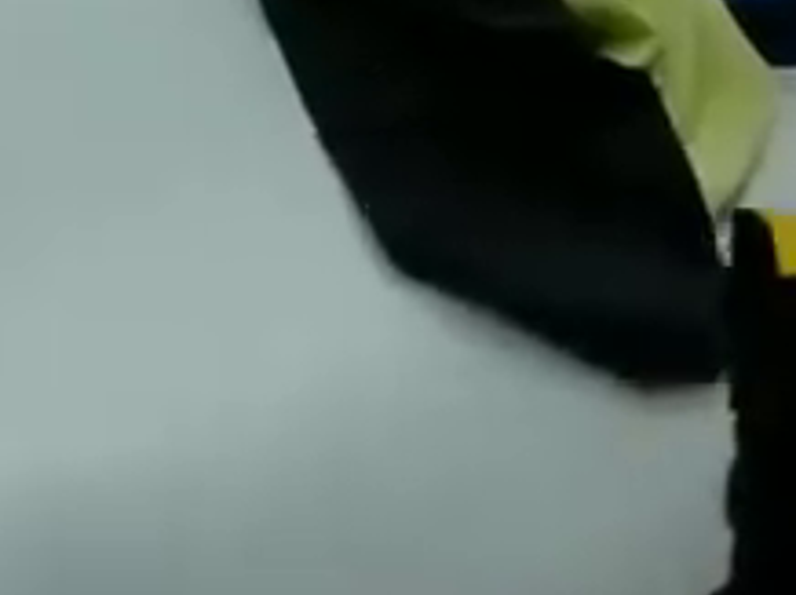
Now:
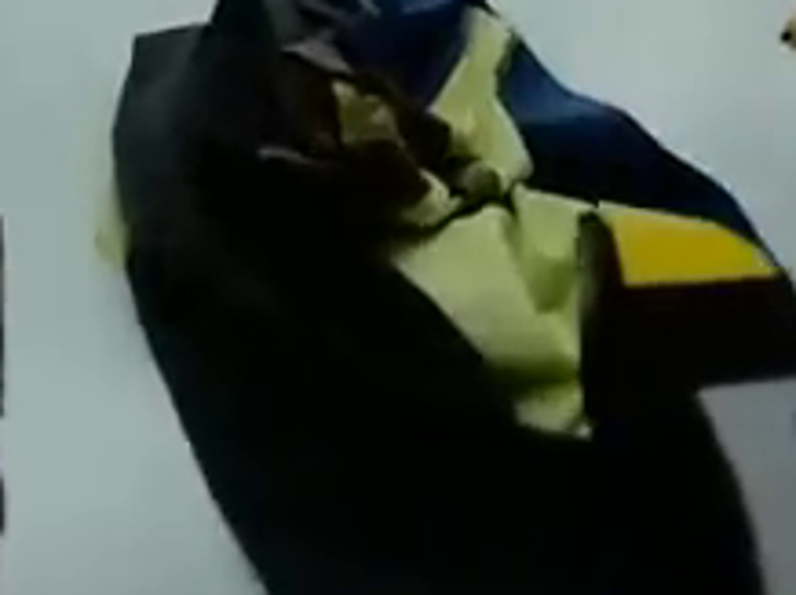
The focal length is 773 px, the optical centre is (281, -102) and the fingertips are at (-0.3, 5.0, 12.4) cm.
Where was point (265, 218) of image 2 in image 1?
out of view
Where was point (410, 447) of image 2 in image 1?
[505, 86]
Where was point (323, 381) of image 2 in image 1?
[424, 29]
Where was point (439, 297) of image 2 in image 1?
out of view
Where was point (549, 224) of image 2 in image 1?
out of view
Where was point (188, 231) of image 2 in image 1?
out of view
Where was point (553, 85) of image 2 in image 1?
out of view
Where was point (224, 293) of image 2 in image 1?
out of view
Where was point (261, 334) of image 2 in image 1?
out of view
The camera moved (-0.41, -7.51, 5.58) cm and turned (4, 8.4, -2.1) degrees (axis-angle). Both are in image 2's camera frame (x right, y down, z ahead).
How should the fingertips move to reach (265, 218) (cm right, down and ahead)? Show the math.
In image 1: out of view, so can't triangulate
Estimated depth ≈ 21.7 cm
Right of the camera ≈ -0.5 cm
Down from the camera ≈ 9.6 cm
Offset = (right, down, depth) - fingertips = (-0.5, 9.6, 21.7) - (-0.3, 5.0, 12.4) = (-0.2, 4.6, 9.3) cm
Between the fingers? no
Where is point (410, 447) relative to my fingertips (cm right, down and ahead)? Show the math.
In image 1: (505, 86)
Lens distortion: too large to triangulate
Estimated depth ≈ 17.1 cm
Right of the camera ≈ 3.6 cm
Down from the camera ≈ 15.1 cm
Offset = (right, down, depth) - fingertips = (3.6, 15.1, 17.1) - (-0.3, 5.0, 12.4) = (3.9, 10.1, 4.7) cm
Between the fingers? no
